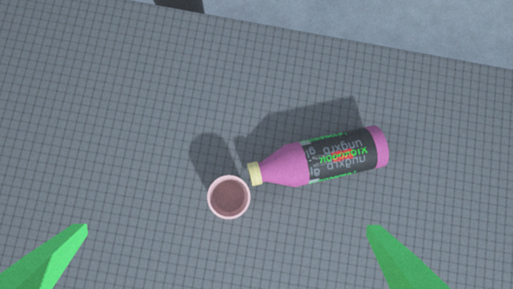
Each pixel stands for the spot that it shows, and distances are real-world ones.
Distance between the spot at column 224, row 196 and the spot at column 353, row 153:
178 mm
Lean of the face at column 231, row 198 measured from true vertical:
90°
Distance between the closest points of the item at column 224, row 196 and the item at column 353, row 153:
8 mm
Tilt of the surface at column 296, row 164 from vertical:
86°
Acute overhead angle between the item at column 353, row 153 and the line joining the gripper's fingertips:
13°
